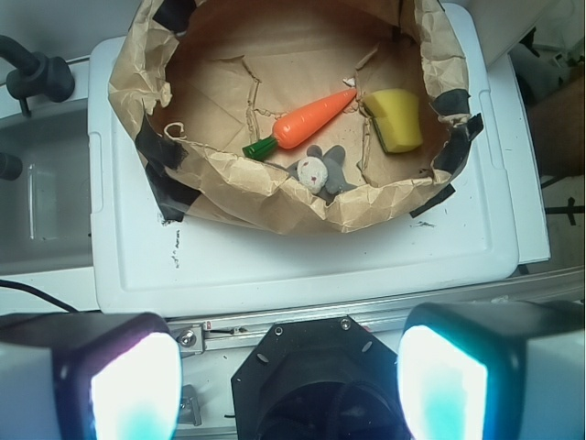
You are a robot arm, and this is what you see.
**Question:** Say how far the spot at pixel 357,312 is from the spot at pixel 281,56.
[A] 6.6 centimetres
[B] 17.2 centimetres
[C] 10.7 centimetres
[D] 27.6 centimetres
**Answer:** D

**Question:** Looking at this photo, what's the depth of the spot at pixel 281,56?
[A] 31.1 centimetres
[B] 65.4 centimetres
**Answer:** A

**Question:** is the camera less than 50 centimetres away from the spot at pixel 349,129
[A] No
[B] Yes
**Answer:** B

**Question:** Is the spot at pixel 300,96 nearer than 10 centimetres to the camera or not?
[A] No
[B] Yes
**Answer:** A

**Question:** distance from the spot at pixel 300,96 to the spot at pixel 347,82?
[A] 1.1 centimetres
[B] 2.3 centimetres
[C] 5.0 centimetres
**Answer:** C

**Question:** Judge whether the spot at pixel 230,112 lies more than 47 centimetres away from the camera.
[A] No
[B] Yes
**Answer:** A

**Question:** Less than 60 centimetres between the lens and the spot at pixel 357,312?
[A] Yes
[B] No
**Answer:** A

